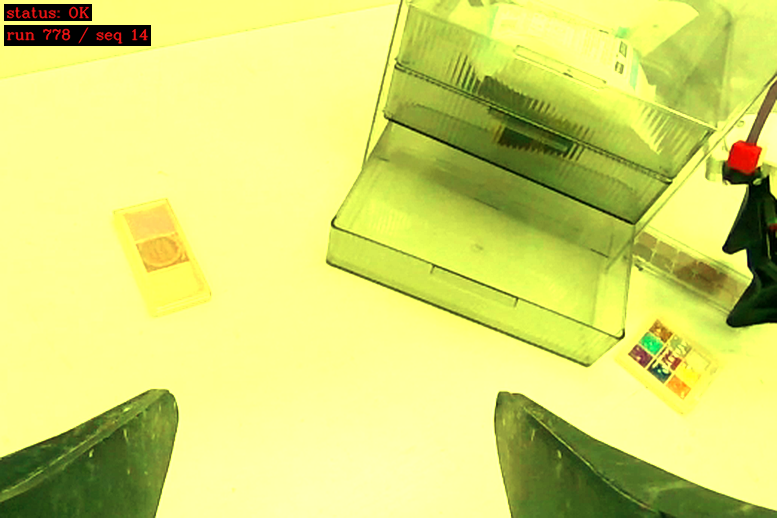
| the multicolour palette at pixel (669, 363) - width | 7.0 centimetres |
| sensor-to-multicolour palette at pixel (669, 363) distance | 48.9 centimetres |
